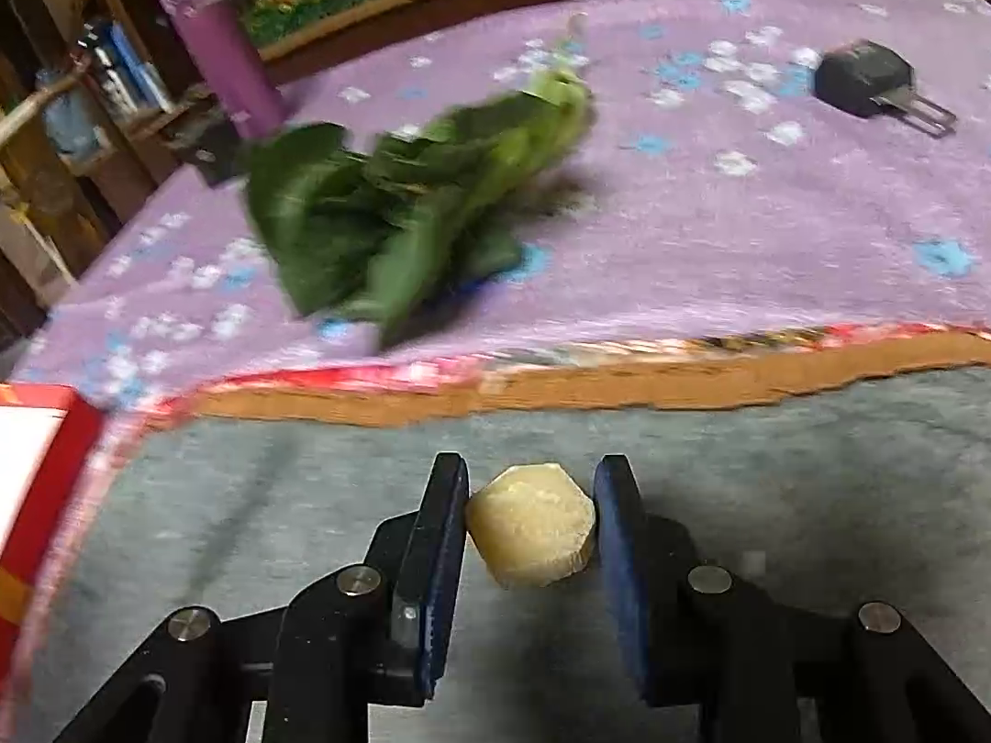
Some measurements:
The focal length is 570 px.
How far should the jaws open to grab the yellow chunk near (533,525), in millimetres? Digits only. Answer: 26
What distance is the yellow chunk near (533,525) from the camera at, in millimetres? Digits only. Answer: 111
